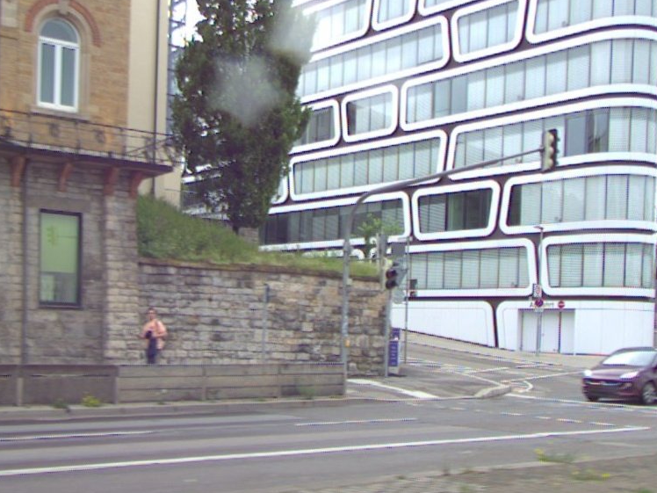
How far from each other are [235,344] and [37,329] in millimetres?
6101

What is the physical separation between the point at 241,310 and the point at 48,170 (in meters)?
6.80

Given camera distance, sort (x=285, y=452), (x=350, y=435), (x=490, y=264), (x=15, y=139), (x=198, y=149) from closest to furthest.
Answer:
(x=285, y=452) → (x=350, y=435) → (x=15, y=139) → (x=198, y=149) → (x=490, y=264)

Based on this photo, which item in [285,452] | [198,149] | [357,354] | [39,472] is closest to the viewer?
[39,472]

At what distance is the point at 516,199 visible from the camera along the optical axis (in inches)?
2129

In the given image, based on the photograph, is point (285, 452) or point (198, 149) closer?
point (285, 452)

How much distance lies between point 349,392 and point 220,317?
475 cm

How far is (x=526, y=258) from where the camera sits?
174ft

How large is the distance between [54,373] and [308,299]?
1081 centimetres

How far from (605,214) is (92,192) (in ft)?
117

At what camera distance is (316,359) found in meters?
21.1

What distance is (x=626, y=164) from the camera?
5092 cm

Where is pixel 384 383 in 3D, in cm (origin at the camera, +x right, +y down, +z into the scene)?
(149, 364, 2422)

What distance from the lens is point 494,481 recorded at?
7.83 metres

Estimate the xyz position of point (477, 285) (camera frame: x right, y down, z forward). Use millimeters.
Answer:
(8838, 2337, 55130)

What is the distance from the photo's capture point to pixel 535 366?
115 feet

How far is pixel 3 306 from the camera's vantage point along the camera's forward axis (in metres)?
19.7

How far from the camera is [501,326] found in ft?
176

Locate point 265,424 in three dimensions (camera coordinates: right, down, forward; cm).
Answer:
(-106, 288, 1450)

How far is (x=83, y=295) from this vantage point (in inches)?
830

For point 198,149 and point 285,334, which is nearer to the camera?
point 285,334

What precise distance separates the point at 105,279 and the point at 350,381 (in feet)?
23.9
